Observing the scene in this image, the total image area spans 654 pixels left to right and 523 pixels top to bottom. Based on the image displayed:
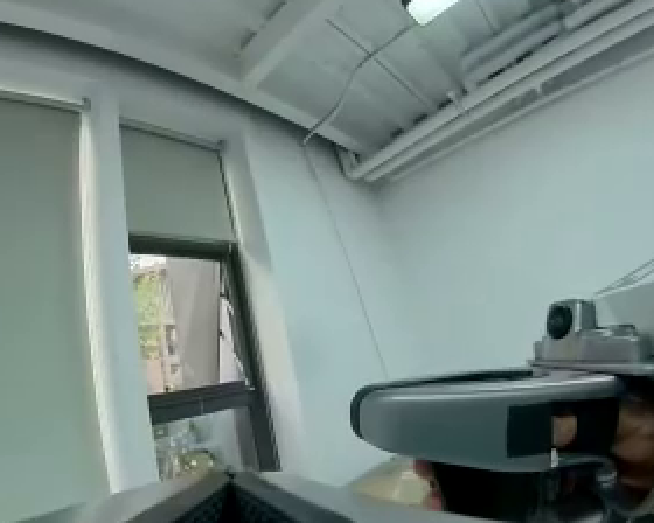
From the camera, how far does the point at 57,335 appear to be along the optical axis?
0.961m

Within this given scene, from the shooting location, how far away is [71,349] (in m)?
0.983

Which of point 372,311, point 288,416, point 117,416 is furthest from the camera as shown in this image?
point 372,311

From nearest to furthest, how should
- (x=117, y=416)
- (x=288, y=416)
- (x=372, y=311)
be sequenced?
(x=117, y=416)
(x=288, y=416)
(x=372, y=311)

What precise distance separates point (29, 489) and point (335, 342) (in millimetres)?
1525

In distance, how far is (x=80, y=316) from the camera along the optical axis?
1.051 meters

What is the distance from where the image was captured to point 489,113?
85.38 inches

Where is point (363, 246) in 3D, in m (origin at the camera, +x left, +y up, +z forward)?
(-0.242, 0.102, 2.423)

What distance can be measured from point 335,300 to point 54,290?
4.611 ft

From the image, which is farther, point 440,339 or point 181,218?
point 440,339

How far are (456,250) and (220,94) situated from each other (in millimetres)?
1805

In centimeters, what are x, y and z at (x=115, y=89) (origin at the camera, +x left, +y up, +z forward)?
(87.5, 79.4, 130.4)

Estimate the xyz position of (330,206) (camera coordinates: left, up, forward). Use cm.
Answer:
(-2.7, 34.7, 227.9)

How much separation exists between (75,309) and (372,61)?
2.073m

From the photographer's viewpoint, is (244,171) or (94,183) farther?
(244,171)

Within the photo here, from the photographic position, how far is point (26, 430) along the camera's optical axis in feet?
2.522

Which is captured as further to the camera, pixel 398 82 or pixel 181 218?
pixel 398 82

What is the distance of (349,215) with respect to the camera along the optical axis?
2430 millimetres

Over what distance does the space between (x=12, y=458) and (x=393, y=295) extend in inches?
92.48

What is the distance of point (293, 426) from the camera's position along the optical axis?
5.056 ft

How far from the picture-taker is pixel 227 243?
5.808 feet

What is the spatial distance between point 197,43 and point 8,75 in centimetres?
90.4

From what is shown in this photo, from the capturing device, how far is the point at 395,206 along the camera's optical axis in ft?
9.074
